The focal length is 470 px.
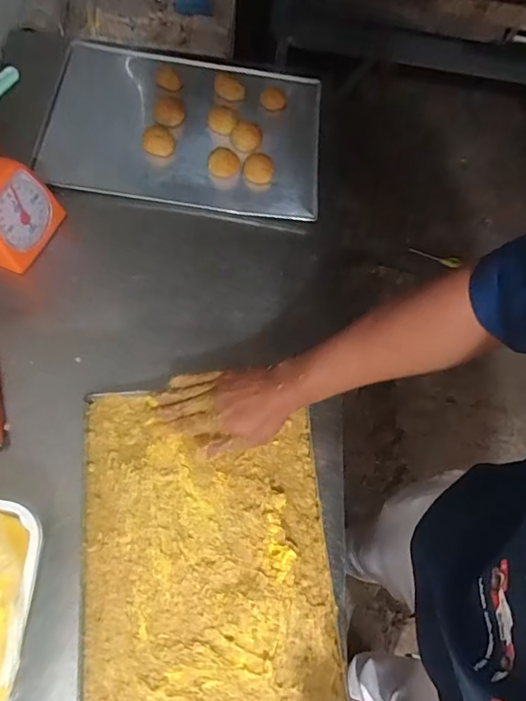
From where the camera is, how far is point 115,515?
1.848 feet

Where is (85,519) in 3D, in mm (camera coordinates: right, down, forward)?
(-218, 208, 559)

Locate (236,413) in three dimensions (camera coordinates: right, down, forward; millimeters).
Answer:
(-30, 73, 530)

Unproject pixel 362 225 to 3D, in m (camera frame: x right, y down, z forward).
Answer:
(0.384, -0.475, 1.842)

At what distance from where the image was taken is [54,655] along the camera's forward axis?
52.2 centimetres

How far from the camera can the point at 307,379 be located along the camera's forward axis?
1.675 ft

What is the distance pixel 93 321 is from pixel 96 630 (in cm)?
41.4

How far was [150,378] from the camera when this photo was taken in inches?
26.56

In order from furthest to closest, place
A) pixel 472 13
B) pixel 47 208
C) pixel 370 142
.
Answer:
pixel 370 142, pixel 472 13, pixel 47 208

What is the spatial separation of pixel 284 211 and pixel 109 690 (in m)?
0.71

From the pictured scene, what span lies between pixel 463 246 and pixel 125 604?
183.6 centimetres

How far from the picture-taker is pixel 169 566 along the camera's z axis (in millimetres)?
540

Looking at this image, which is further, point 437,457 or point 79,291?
point 437,457

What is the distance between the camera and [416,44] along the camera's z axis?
53.58 inches

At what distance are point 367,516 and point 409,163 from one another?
1.30 m

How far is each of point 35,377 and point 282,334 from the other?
0.36 metres

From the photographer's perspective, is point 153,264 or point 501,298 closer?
point 501,298

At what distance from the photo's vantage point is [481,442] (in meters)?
1.53

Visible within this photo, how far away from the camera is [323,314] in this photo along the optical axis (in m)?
0.74

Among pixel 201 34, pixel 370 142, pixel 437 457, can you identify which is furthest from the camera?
pixel 370 142

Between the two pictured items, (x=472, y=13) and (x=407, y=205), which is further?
(x=407, y=205)

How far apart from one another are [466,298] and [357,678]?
1.10 meters

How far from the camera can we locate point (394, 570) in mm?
648
